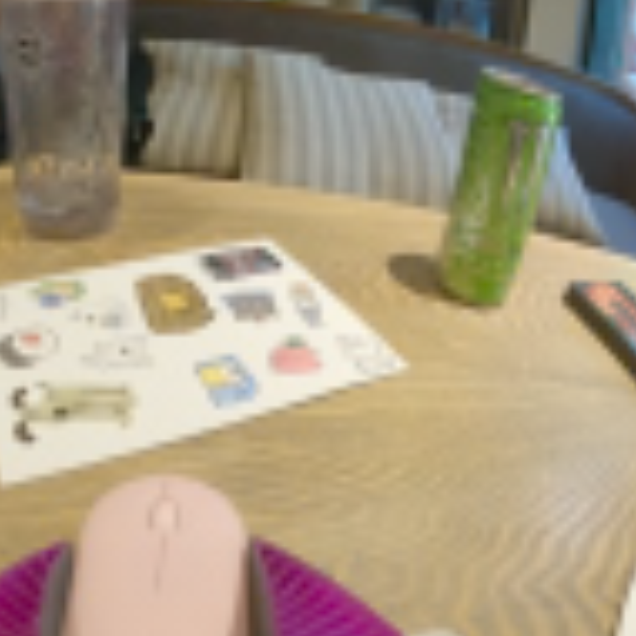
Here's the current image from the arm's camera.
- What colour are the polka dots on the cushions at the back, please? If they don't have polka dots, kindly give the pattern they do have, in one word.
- Striped
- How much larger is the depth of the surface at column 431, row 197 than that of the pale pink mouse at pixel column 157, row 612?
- 37.9 in
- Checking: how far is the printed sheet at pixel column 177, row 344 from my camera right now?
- 11.9 in
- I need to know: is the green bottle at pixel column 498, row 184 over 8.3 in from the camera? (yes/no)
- Yes
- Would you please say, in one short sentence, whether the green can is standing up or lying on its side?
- The green can is standing upright.
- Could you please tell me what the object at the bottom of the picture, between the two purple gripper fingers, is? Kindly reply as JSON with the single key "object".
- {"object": "computer mouse"}
